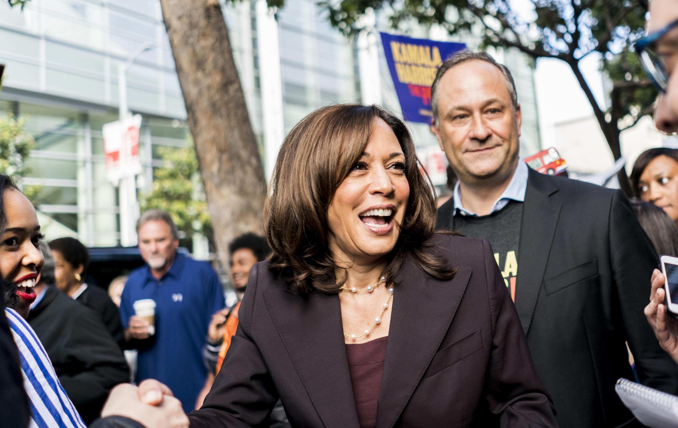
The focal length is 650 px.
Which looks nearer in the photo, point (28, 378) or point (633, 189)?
point (28, 378)

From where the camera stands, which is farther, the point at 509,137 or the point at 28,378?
the point at 509,137

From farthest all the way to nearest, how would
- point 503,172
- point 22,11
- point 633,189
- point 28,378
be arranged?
point 22,11 → point 633,189 → point 503,172 → point 28,378

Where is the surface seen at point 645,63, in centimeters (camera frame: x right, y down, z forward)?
(66, -33, 140)

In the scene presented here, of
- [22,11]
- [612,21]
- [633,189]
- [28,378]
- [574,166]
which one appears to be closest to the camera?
[28,378]

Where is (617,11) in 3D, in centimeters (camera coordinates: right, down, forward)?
(421, -305, 982)

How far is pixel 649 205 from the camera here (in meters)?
3.70

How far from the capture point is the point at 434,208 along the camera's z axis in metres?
2.53

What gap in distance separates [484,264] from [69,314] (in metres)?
2.20

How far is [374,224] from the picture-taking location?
7.60ft

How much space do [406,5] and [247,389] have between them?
26.4ft

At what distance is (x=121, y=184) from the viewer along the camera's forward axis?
983 inches

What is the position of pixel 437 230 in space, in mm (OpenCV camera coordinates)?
(442, 72, 2930)

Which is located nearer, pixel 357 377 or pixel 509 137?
pixel 357 377

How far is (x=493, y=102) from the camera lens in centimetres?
310

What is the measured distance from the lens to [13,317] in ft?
6.45

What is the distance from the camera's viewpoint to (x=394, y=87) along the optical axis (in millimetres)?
6578

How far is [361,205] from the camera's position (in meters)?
2.29

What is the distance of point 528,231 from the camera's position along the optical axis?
9.20 feet

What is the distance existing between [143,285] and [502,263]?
4.12 meters

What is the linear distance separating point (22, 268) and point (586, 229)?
2210 millimetres

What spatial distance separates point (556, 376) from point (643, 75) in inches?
417

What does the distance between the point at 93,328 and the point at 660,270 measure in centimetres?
267
